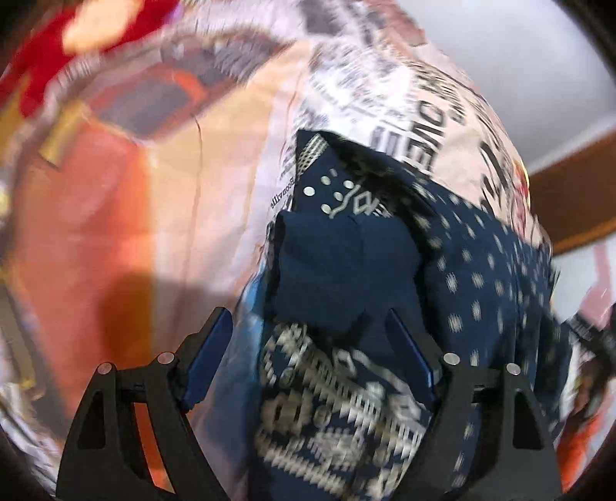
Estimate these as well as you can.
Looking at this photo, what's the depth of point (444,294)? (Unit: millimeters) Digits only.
158
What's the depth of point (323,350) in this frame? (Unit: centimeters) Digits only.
15.5
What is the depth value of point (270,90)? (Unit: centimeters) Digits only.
17.4
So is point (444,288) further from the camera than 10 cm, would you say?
yep
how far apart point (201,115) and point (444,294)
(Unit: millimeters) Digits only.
209
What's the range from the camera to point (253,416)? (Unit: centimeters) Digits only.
13.8
